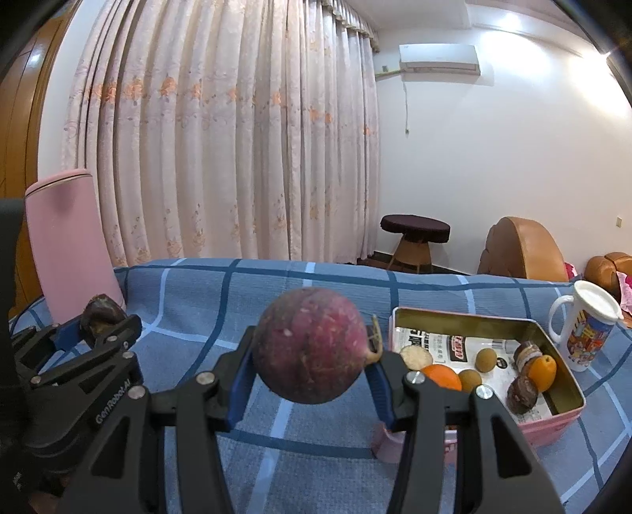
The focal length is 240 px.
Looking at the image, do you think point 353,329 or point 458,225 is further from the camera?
point 458,225

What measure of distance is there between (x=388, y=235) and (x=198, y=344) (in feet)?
8.061

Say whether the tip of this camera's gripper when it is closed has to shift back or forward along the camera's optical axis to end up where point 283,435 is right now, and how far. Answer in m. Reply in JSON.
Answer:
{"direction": "forward", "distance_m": 0.025}

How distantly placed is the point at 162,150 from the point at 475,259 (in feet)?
8.638

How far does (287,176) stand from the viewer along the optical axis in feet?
4.489

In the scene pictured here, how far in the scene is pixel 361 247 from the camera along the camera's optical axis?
2.361 metres

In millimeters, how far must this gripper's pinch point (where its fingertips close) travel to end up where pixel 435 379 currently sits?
104

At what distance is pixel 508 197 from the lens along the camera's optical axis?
161.5 centimetres

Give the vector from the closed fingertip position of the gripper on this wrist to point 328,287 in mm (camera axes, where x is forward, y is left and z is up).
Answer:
(153, -23, 17)

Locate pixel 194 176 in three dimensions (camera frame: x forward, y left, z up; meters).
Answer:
(0.932, 0.504, 0.417)

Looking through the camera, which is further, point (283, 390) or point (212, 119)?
point (212, 119)

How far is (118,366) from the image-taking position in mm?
83

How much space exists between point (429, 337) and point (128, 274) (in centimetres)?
45.7

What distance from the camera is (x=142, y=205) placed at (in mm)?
785

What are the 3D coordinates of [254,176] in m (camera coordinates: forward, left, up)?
(1.219, 0.291, 0.507)

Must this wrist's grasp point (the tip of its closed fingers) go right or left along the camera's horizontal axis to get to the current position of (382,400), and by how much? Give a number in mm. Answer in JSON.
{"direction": "right", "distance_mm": 25}

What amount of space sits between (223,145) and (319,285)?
1026 mm

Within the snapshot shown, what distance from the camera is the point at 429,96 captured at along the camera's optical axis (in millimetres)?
1700

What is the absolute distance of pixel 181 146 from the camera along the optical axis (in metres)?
0.846

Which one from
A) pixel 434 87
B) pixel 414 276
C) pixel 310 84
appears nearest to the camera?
pixel 414 276

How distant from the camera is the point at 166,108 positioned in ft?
2.246

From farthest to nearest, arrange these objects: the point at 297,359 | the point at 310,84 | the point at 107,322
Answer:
the point at 310,84
the point at 107,322
the point at 297,359

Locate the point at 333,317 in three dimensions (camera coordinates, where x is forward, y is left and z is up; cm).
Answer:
(8.5, -0.9, -1.7)

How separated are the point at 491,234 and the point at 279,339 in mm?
2038

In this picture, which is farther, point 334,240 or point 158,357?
point 334,240

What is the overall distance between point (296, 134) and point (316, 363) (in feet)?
4.830

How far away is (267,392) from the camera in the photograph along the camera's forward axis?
19.4 centimetres
